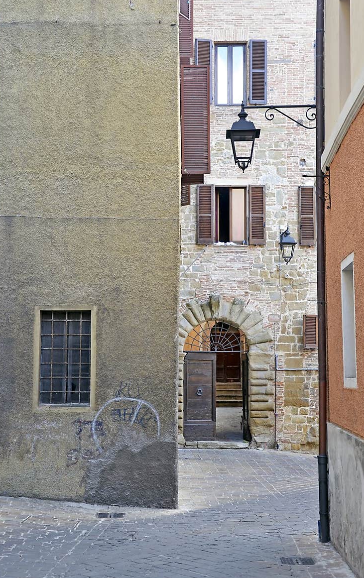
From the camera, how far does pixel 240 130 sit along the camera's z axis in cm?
873

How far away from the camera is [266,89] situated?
772 inches

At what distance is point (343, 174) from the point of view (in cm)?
750

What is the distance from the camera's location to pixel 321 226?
28.7 ft

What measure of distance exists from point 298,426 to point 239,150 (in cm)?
684

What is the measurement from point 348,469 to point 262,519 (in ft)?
9.27

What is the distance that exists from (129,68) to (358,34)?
4.26 metres

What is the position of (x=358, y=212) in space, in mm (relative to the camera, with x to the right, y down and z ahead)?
(1500, -652, 6645)

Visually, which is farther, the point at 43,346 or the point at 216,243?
the point at 216,243

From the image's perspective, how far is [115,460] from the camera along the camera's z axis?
9.77m

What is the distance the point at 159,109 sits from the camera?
1041cm

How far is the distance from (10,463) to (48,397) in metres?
0.94

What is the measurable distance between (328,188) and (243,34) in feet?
41.3

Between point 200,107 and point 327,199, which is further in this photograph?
point 200,107

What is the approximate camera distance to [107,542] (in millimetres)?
7685

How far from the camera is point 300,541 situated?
26.6 ft

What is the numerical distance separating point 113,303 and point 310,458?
30.0 feet

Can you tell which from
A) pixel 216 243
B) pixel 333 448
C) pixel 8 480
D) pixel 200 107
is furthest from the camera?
pixel 216 243

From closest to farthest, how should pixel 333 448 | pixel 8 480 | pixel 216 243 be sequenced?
pixel 333 448, pixel 8 480, pixel 216 243

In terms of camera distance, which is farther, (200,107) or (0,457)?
(200,107)

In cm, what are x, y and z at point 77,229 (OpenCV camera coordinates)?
(-136, -78, 1013)

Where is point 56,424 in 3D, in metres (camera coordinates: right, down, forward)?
(-1.59, 1.71, 9.79)

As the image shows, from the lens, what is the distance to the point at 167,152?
1037 cm
